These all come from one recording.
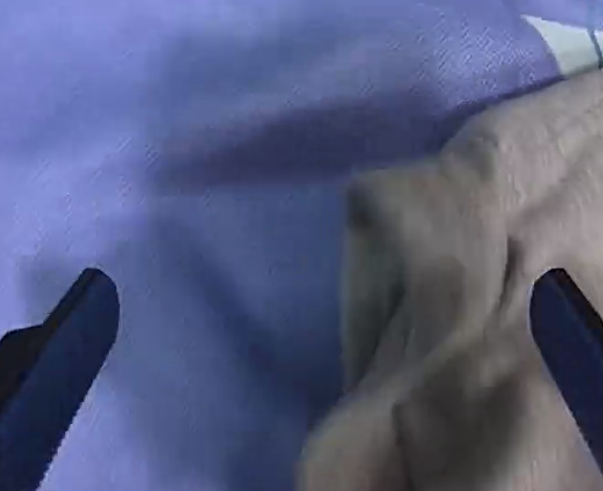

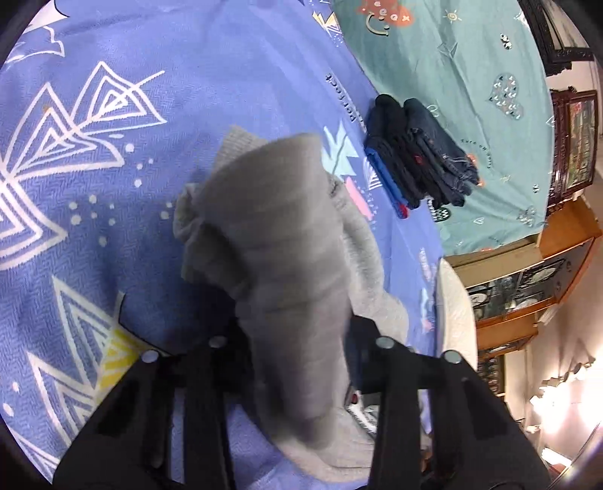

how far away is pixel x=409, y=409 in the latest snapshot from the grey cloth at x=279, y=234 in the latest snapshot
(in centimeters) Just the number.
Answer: 6.4
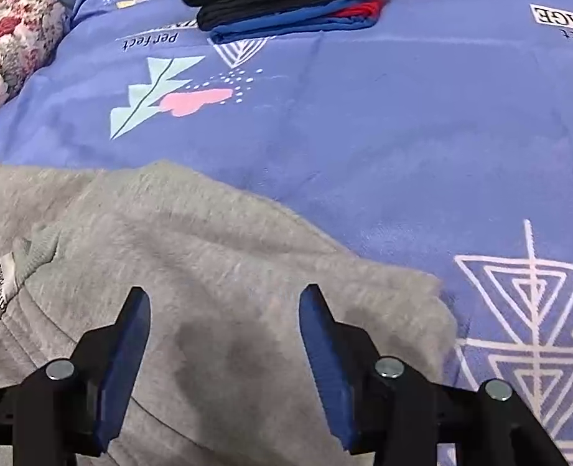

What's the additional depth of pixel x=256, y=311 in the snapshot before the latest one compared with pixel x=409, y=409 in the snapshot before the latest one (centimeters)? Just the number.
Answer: 3.3
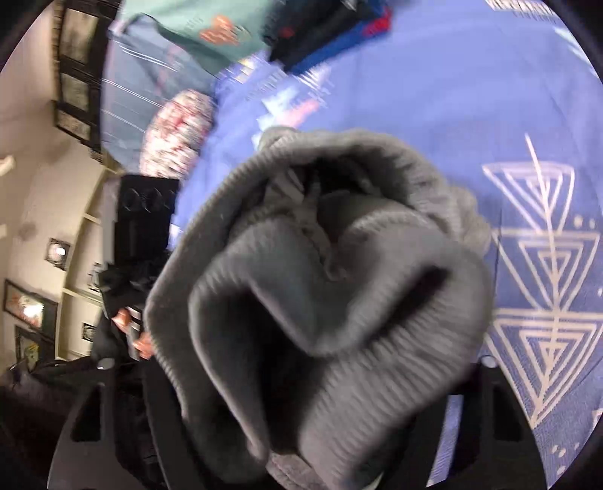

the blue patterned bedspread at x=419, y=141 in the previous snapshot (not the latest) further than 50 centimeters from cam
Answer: No
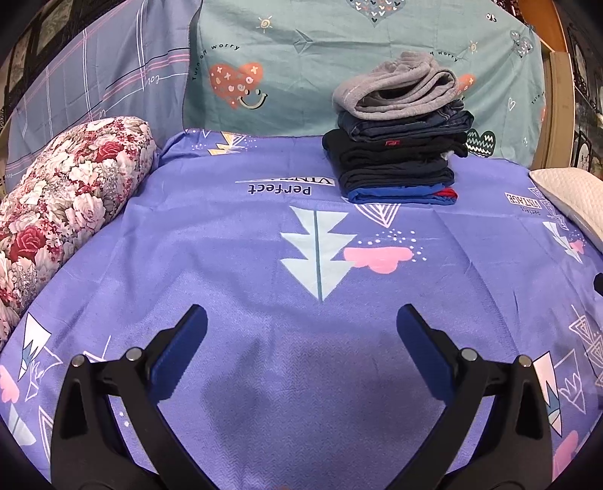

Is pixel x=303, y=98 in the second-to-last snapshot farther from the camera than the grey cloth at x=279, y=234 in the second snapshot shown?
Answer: Yes
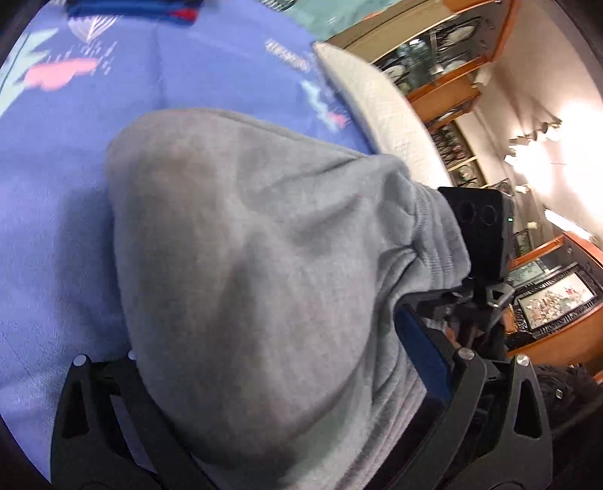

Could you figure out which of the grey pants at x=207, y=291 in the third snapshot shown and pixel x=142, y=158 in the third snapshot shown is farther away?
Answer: pixel x=142, y=158 in the third snapshot shown
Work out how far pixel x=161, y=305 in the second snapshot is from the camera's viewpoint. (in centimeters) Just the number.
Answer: 10.1
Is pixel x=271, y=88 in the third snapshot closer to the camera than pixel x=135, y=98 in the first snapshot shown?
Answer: No
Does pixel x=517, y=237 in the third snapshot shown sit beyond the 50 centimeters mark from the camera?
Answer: No
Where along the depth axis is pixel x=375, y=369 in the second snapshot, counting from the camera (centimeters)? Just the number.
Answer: 7.0
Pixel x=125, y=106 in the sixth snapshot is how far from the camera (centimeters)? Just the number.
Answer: 13.6
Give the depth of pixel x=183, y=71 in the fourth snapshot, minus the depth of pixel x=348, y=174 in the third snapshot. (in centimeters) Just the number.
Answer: 36.7
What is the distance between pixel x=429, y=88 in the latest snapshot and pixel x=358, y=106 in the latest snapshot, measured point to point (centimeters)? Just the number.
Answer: 158.1
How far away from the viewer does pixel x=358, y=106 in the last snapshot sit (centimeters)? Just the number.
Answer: 55.1
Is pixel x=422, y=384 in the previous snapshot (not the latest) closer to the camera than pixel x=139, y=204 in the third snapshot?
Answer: Yes
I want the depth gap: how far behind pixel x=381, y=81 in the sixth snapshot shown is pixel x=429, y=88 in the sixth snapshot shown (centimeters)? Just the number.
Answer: 84.2
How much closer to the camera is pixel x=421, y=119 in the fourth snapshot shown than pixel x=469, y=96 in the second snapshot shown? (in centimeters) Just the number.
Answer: 26.7
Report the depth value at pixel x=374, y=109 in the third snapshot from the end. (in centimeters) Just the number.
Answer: 22.7
